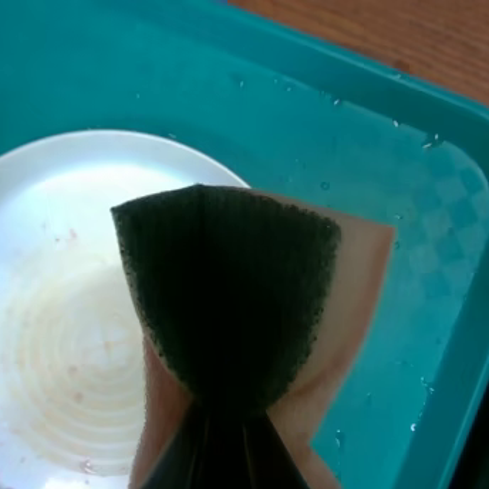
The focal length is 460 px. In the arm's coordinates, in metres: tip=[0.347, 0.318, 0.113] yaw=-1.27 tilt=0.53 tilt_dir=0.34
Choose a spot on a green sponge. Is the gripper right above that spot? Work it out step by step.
Green sponge: pixel (242, 319)
Where the gripper would land: (230, 357)
Offset right in the picture ~ 0.004 m
Offset up in the picture ~ 0.022 m
Picture right, in the arm's axes = (cos(yaw), sin(yaw)) = (cos(-1.27), sin(-1.27)) = (0.296, -0.955)
Picture up, in the arm's axes = (-sin(yaw), cos(yaw)) = (0.955, 0.296)
Move = offset right * picture right + offset up * picture up = 0.004 * (0.296, -0.955) + 0.022 * (0.955, 0.296) = (0.022, 0.003) m
Goal = tip + move = (0.347, 0.318) + (0.022, 0.003) = (0.369, 0.321) m
Distance to move = sqrt(0.022**2 + 0.003**2) = 0.022 m
Lined up (within 0.02 m)? 0.022 >= 0.02, so no
